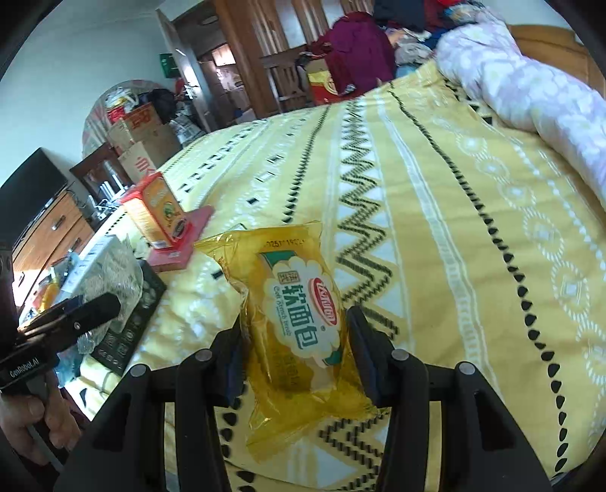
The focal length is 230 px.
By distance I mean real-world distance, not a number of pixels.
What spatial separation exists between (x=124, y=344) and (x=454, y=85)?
1.32 m

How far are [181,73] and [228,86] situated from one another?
179.7cm

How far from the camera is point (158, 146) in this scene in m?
1.44

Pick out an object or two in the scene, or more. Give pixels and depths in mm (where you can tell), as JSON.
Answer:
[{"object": "yellow soft-bread packet", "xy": [299, 318]}, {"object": "dark flat box", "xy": [132, 322], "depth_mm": 281}]

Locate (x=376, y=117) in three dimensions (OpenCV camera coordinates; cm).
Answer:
(25.8, -46.9, 68.6)

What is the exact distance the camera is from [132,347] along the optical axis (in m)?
0.27

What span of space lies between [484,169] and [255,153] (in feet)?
2.13

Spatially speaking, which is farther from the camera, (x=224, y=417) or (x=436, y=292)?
(x=436, y=292)

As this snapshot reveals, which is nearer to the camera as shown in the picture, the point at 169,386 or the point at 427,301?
the point at 169,386

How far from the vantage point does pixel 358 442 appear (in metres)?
0.14

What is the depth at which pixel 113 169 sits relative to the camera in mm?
1325

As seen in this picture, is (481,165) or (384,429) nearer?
(384,429)

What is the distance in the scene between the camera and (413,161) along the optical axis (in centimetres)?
42.6

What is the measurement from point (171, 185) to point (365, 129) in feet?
2.27

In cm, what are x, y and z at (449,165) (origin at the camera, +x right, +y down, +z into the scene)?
(29.7, -17.7, 38.0)

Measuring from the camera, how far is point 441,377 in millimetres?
63

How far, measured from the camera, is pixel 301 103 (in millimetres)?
1655

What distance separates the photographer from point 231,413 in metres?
0.18
